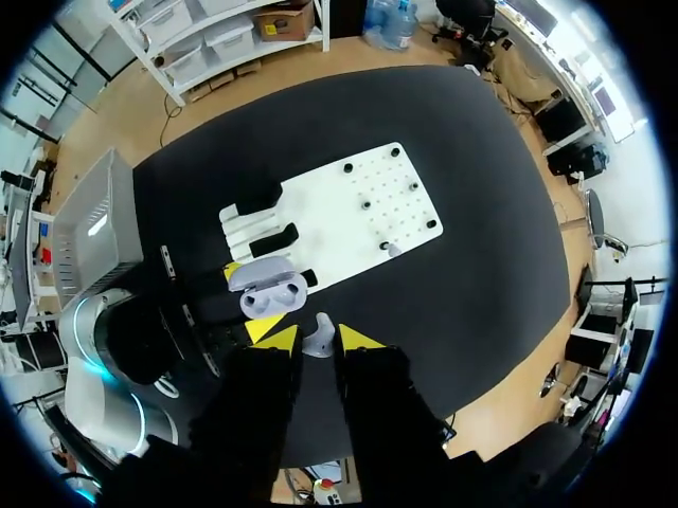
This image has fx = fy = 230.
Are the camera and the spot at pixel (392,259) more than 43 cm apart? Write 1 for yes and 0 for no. 0
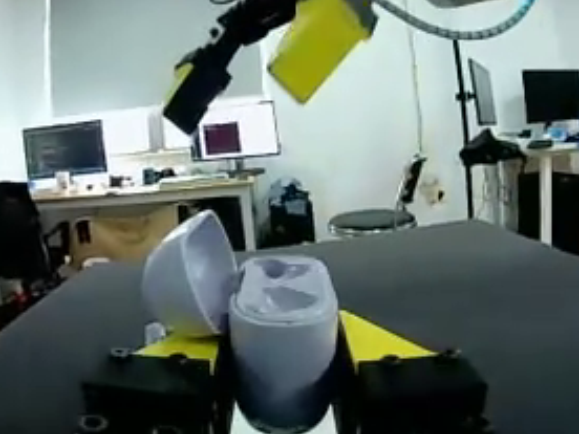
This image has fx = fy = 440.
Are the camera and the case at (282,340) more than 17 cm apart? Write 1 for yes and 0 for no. 0
